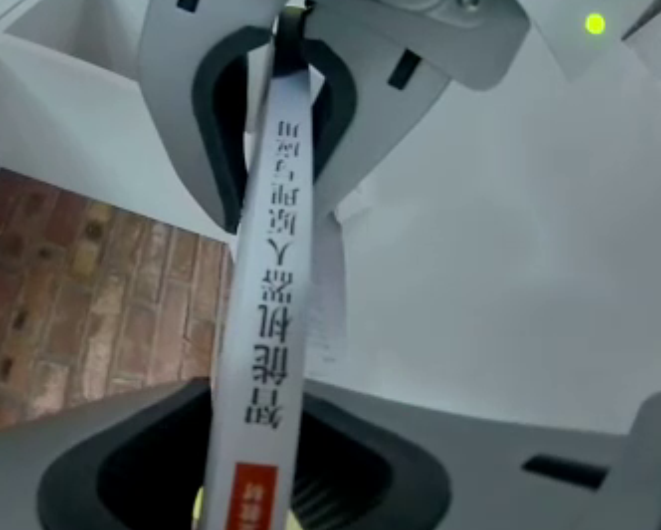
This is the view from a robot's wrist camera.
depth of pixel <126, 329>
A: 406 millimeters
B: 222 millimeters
A
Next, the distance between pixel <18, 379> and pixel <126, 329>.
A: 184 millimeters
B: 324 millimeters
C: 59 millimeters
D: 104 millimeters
A
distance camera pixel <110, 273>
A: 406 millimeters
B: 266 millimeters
A
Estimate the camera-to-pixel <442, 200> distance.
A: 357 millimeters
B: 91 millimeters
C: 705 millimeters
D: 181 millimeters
A
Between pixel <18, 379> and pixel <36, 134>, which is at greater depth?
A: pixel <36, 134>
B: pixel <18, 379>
B
